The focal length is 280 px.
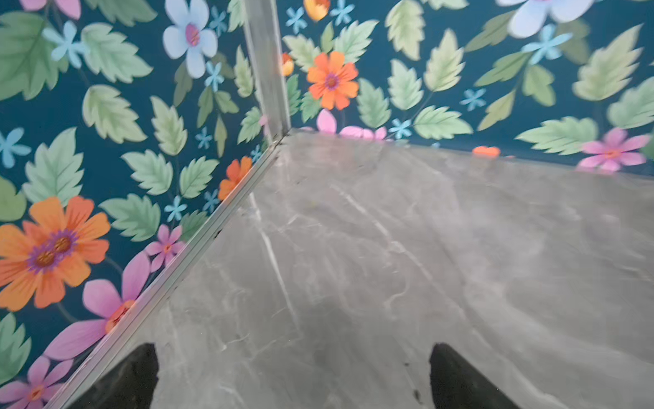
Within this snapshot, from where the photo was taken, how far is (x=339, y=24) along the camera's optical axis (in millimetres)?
408

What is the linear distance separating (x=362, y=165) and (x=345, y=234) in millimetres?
128

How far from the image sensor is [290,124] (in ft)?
1.781

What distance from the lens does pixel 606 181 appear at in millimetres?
370

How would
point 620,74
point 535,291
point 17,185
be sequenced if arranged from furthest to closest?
point 620,74 > point 535,291 > point 17,185

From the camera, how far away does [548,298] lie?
26.8cm

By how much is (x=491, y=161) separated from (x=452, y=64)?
0.132 meters

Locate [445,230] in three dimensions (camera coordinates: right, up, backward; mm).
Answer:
(127, -27, -325)

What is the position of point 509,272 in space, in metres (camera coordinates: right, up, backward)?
(0.169, -0.060, -0.287)

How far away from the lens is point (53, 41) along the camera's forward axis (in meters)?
0.209

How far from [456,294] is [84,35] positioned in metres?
0.404

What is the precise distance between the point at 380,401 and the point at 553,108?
1.276 ft

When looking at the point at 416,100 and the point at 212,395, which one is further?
the point at 416,100

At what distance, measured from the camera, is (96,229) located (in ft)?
0.884

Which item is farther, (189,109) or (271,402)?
(189,109)

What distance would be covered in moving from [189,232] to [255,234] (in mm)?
131

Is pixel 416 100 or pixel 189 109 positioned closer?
pixel 189 109

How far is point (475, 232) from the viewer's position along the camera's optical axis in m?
0.321

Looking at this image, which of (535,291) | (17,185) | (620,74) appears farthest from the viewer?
(620,74)

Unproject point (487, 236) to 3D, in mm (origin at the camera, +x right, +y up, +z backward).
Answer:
(166, -31, -319)

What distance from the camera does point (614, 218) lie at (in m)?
0.330

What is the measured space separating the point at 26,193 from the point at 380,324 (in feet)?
1.057

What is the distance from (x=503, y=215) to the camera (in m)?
0.338
